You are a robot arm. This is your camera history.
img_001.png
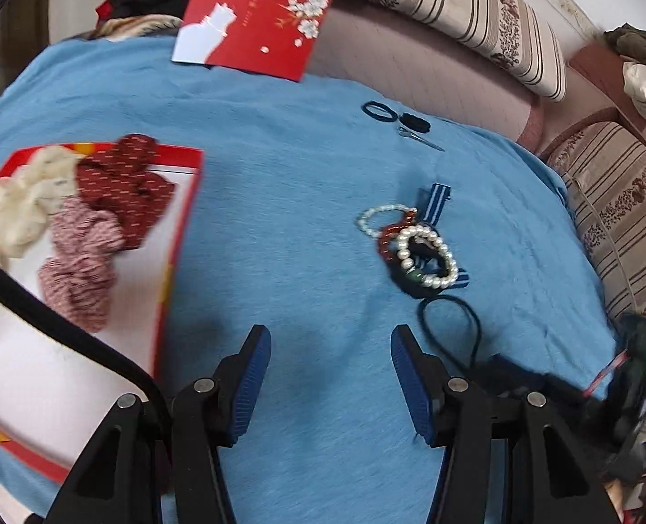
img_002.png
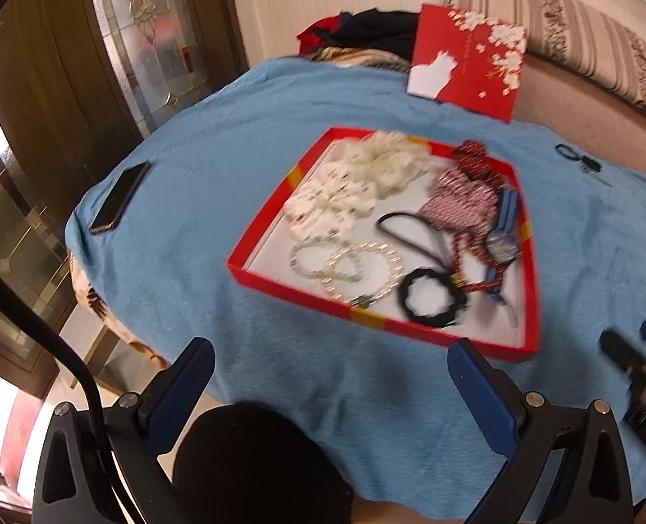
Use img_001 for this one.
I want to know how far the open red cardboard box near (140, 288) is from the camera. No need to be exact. Roughly 16 cm.
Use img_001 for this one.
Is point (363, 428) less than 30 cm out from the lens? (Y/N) Y.
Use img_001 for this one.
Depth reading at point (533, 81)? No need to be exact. Roughly 37 cm.
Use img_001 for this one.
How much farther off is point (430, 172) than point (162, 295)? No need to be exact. Roughly 18 cm.
